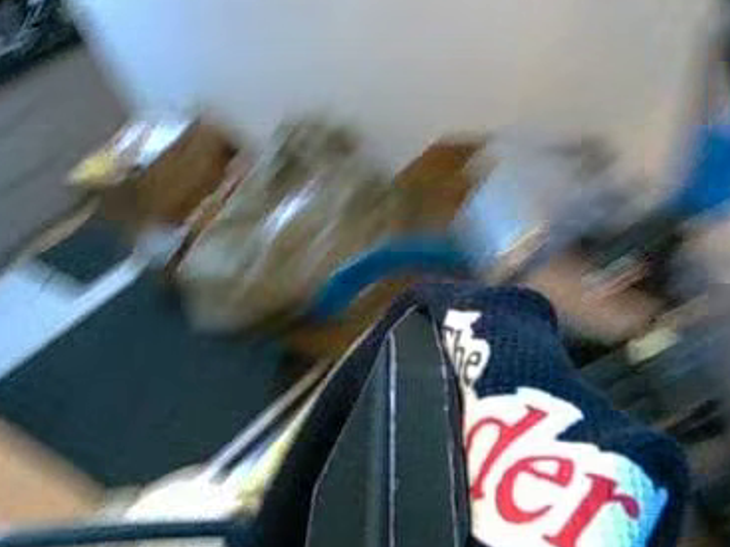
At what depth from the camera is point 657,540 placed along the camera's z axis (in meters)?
0.069

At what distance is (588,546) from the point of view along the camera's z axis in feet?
0.214

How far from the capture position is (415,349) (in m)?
0.089

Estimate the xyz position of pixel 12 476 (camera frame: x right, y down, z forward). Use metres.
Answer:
(-0.421, 0.242, 1.006)

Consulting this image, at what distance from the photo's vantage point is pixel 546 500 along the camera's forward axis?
0.068m

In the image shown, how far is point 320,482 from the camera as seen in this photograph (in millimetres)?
76

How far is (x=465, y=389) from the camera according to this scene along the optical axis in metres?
0.083

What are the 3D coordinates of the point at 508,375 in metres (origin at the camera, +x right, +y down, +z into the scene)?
(0.015, 0.010, 0.082)

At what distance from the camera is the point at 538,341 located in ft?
0.288

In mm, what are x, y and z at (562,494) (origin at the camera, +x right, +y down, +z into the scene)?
(17, 18, 68)

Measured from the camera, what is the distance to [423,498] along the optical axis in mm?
70

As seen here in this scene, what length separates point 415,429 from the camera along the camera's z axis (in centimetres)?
7.8
